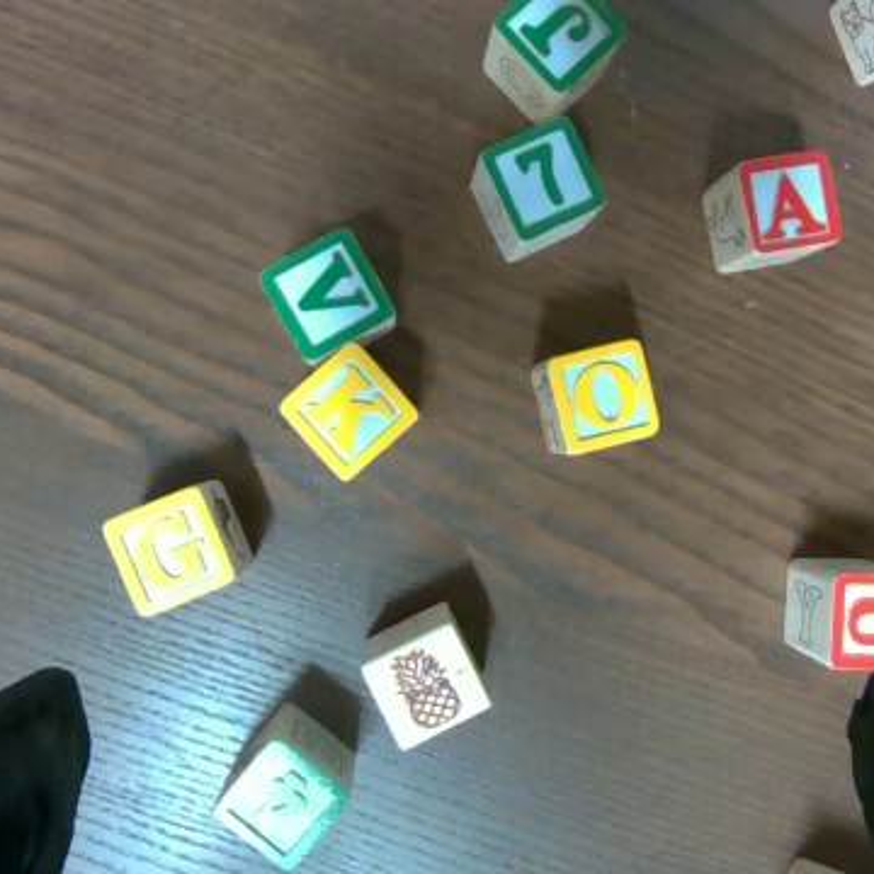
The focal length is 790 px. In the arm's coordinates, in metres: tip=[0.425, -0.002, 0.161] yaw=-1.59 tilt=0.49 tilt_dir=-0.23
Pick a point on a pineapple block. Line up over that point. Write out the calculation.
Pineapple block: pixel (421, 668)
Going straight down, the gripper lands at: (403, 547)
Error right in the picture ≈ 0.005 m
Error up in the picture ≈ -0.032 m
Picture right, in the arm's axes = (cos(yaw), sin(yaw)) = (cos(-1.59), sin(-1.59)) = (-0.019, -1.000)
Picture up, in the arm's axes = (-sin(yaw), cos(yaw)) = (1.000, -0.019)
Move = error right * picture right + error up * picture up = 0.005 * (-0.019, -1.000) + (-0.032) * (1.000, -0.019) = (-0.032, -0.004) m
Target = tip + move = (0.425, -0.002) + (-0.032, -0.004) = (0.393, -0.006) m
Length of the move = sqrt((-0.032)^2 + (-0.004)^2) = 0.032 m
Lined up before moving (within 0.02 m)? 0.032 >= 0.02, so no
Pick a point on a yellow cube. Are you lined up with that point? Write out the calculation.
Yellow cube: pixel (350, 413)
Going straight down, the gripper lands at: (403, 547)
Error right in the picture ≈ -0.016 m
Error up in the picture ≈ 0.043 m
Picture right, in the arm's axes = (cos(yaw), sin(yaw)) = (cos(-1.59), sin(-1.59)) = (-0.019, -1.000)
Picture up, in the arm's axes = (-sin(yaw), cos(yaw)) = (1.000, -0.019)
Move = error right * picture right + error up * picture up = -0.016 * (-0.019, -1.000) + 0.043 * (1.000, -0.019) = (0.043, 0.015) m
Target = tip + move = (0.425, -0.002) + (0.043, 0.015) = (0.468, 0.013) m
Length of the move = sqrt(0.043^2 + 0.015^2) = 0.046 m
Lined up (within 0.02 m)? 0.046 >= 0.02, so no
